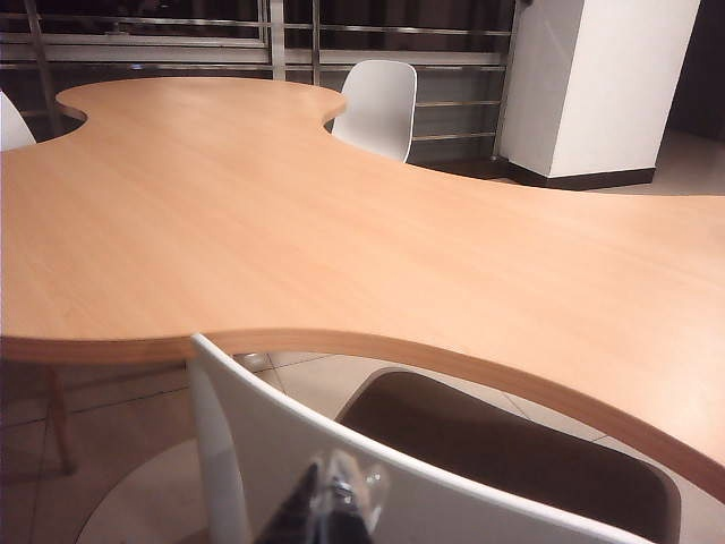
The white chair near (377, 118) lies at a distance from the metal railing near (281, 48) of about 103 cm.
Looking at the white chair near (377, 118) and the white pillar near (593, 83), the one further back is the white pillar.
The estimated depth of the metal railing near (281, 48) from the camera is 279 cm.
